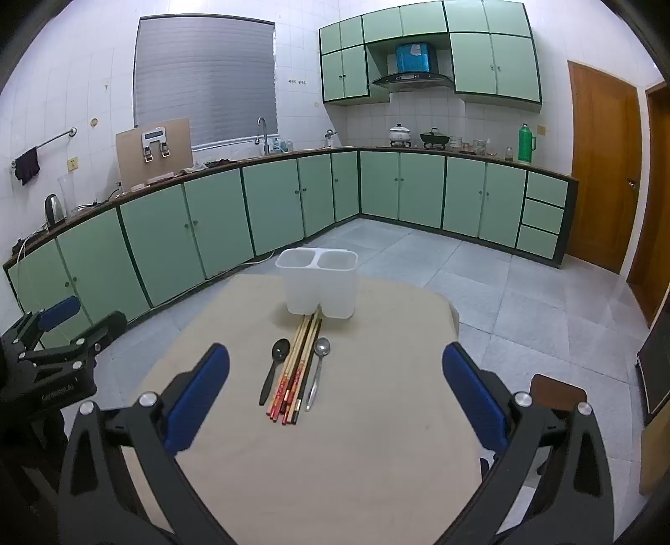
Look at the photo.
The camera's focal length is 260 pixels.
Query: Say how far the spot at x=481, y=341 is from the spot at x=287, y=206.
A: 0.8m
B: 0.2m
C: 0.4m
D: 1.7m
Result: D
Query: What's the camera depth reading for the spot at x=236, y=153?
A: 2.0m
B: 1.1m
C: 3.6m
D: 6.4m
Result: A
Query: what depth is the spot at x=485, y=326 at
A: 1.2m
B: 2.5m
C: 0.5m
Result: A
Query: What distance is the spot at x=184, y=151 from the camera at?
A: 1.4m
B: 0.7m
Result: A
